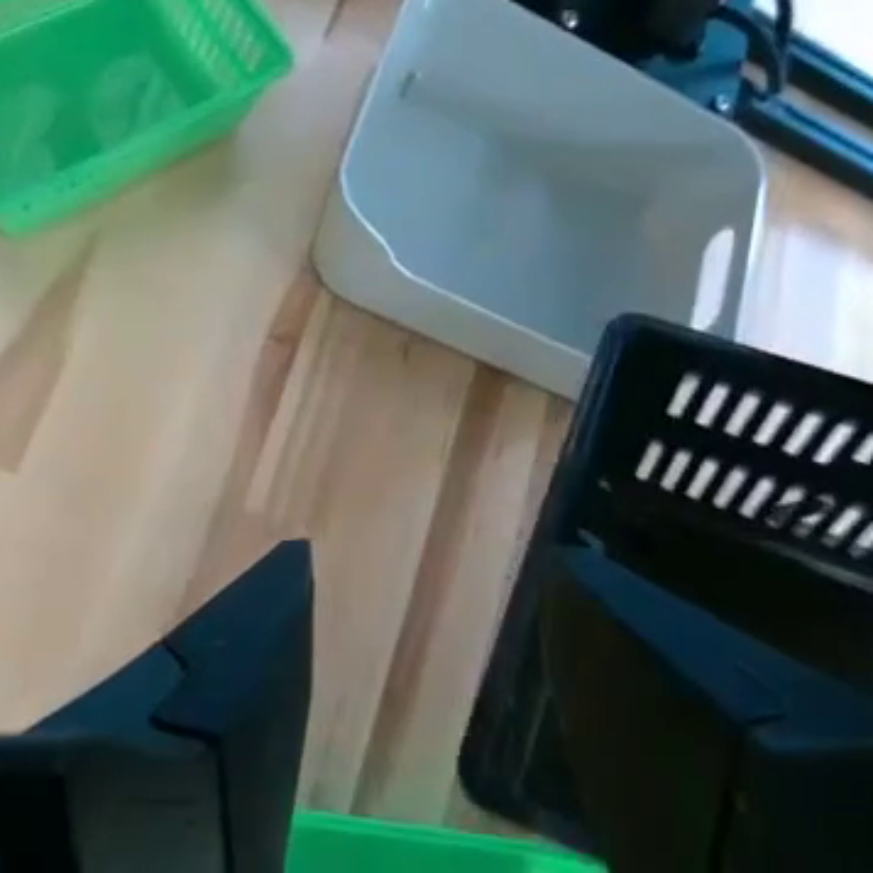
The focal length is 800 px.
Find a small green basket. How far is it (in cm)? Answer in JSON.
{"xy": [62, 89], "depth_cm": 37.2}
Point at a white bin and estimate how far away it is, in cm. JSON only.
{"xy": [546, 201], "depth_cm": 44.8}
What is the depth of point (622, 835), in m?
0.08
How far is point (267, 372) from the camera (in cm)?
37.8
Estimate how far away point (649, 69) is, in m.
0.46
